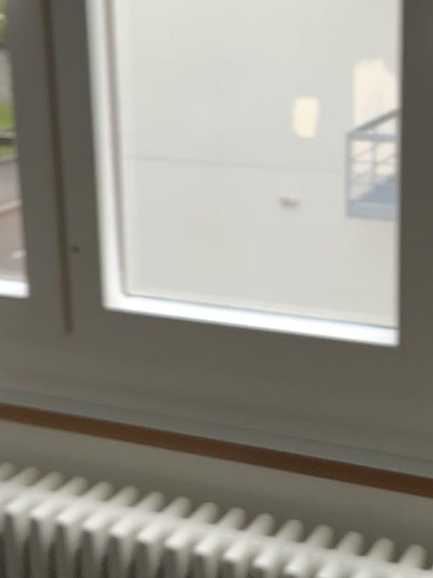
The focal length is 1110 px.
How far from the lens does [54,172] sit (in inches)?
67.1

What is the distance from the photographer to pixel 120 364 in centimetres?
179

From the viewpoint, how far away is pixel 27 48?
167 cm

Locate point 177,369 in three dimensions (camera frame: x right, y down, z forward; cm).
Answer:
(-6, 12, 174)

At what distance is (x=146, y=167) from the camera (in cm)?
367

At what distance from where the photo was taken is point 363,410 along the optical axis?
161cm

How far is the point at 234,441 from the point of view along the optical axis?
5.62 feet

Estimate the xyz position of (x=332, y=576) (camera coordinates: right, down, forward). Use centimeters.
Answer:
(16, 39, 152)

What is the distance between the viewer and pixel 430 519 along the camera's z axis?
5.16 ft

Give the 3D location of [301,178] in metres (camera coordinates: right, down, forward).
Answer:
(0.28, -0.36, 3.63)

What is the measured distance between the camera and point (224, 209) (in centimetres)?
370

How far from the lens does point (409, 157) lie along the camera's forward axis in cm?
148
